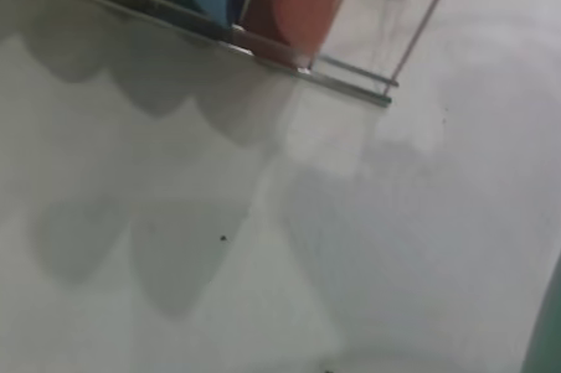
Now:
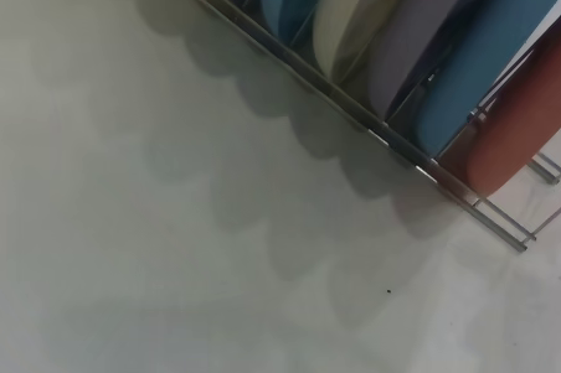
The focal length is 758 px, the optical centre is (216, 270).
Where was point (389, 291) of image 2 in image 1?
[222, 238]
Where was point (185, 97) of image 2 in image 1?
out of view
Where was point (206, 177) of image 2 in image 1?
out of view
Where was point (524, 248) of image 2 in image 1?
[388, 100]
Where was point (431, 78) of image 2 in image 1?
out of view
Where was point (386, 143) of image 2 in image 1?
[169, 24]
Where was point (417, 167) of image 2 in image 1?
[221, 43]
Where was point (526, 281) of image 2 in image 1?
[402, 144]
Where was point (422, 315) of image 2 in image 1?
[275, 251]
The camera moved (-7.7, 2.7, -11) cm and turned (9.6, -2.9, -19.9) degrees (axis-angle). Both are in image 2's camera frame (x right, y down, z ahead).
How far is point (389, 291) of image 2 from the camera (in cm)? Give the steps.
Match in image 1: (222, 238)
Lens distortion: small
Corrected for the turn = (222, 238) rotated by (-9.6, 2.9, 19.9) degrees = (249, 374)
Parallax in x = 249 − 389 = -140 px
Pixels from centre = 249 − 216 = 33 px
Depth = (focal length × move right − pixels from centre × move ahead) ÷ parallax = (758 × (-7.7) − 33 × (-11)) ÷ (-140) = (-5836.6 − (-363)) ÷ (-140) = -5473.6 ÷ (-140) = 39.1 cm
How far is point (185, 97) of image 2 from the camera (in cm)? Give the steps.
Match in image 1: out of view, so can't triangulate
Depth ≈ 40.6 cm
